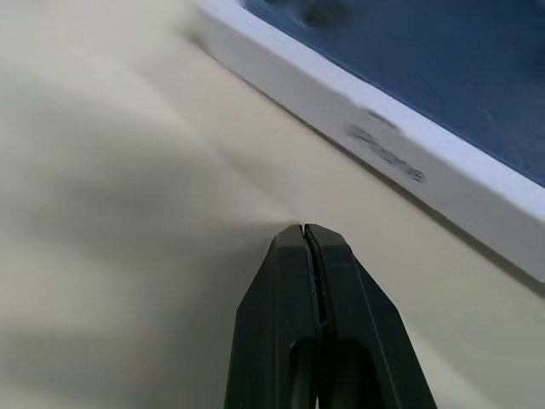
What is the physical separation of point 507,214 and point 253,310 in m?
0.066

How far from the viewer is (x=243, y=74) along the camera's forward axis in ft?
0.400

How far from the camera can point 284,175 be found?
4.33 inches

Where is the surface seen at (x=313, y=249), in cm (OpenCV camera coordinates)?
(1.0, 1.0, 7.7)

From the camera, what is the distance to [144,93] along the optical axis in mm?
121

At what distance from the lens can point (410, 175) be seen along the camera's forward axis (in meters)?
0.096

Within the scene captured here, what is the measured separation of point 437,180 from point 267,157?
0.170ft

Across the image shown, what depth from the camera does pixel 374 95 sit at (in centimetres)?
9.1

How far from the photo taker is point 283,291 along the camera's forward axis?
6.4 centimetres

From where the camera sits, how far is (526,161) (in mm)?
92

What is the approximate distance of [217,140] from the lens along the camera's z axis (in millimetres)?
114

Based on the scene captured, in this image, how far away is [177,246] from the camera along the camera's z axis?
9.7cm

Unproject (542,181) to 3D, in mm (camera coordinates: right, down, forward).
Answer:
(73, -7, 90)

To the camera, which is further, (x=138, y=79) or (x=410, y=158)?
(x=138, y=79)

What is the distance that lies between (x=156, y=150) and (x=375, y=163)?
7.1 cm

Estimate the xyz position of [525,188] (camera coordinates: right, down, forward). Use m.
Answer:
(0.060, -0.004, 0.079)

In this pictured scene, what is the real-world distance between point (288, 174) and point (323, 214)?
0.058 feet

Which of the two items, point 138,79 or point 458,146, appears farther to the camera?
point 138,79

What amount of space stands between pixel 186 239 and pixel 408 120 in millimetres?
69

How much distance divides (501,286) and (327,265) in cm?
6.3
